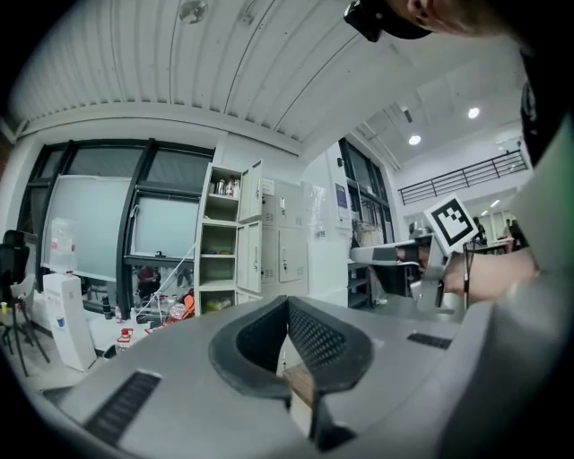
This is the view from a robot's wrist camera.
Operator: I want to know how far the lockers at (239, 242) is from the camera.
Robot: around 3.1 ft
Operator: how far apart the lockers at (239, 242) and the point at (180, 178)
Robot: around 4.6 ft
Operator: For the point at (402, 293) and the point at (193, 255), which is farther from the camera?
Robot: the point at (193, 255)
